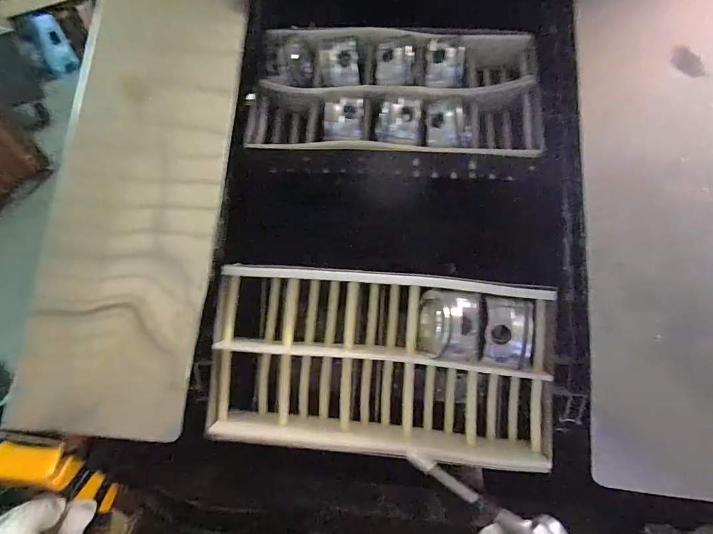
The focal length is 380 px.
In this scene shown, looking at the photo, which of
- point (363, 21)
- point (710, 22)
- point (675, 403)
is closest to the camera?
point (675, 403)

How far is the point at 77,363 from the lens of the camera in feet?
1.484

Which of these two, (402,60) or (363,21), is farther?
(363,21)

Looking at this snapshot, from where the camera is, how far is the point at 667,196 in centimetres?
42.2

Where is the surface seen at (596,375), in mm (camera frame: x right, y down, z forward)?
(256, 116, 406)

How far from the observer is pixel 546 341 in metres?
0.489

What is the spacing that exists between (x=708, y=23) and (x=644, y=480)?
0.542m

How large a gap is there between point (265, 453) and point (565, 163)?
705mm

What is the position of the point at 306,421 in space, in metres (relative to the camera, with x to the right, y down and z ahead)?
(-0.069, 0.211, 0.522)

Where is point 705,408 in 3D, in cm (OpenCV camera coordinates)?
(35.9, 14.6, 39.2)

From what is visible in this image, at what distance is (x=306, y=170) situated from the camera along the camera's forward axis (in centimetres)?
61.4

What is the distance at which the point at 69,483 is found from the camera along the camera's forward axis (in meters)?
0.437

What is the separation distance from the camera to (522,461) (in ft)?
1.505

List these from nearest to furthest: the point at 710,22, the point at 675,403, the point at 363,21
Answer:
1. the point at 675,403
2. the point at 710,22
3. the point at 363,21

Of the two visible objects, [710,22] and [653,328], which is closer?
[653,328]

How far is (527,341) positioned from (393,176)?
314mm

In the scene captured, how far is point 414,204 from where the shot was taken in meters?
0.614

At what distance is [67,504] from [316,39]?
707mm

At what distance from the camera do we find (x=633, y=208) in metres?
0.423

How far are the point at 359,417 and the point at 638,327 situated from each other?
35.1cm

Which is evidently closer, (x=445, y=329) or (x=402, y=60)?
(x=445, y=329)

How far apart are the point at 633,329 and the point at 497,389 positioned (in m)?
0.180

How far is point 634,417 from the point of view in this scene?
0.396 metres
